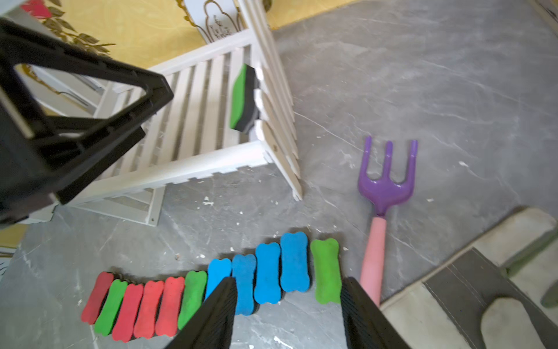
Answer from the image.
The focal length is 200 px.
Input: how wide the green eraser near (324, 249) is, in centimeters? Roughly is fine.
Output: Approx. 3 cm.
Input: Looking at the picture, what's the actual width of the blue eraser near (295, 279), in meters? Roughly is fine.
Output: Approx. 0.04 m.
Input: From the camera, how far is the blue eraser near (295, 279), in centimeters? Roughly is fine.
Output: Approx. 26 cm.
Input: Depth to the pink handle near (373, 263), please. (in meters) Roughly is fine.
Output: Approx. 0.24 m.
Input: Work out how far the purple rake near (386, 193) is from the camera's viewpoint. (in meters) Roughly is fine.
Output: Approx. 0.27 m.
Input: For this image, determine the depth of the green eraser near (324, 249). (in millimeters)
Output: Approx. 259 mm.
